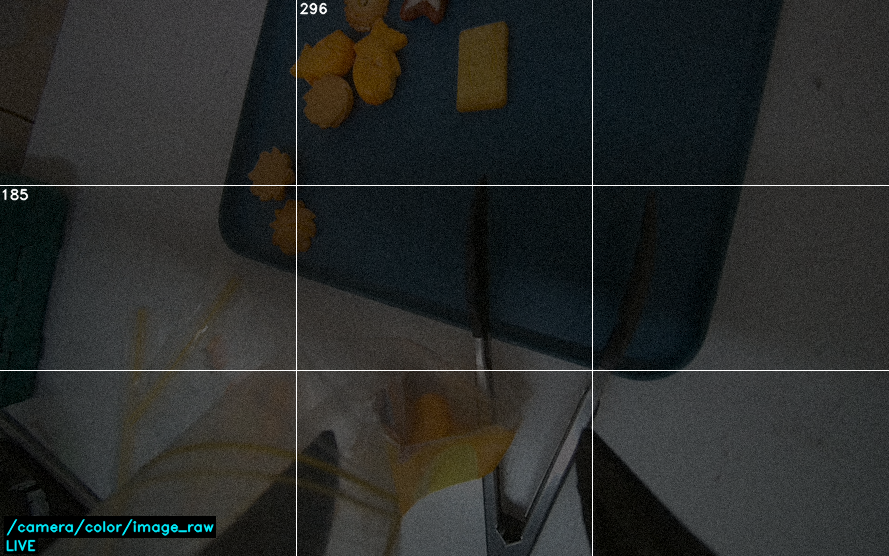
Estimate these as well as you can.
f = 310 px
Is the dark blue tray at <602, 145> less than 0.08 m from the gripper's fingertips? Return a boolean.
False

